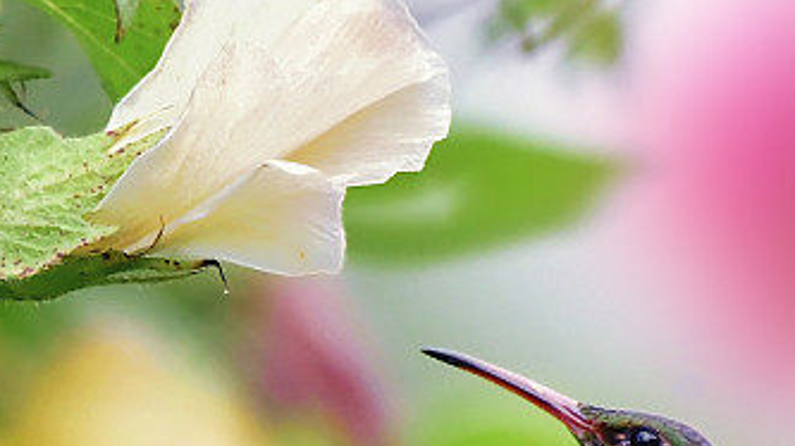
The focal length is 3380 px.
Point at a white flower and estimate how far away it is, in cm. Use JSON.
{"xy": [273, 120], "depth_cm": 36.1}
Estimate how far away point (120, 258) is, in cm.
37.4
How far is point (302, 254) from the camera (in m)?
0.362
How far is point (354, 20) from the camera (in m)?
0.355
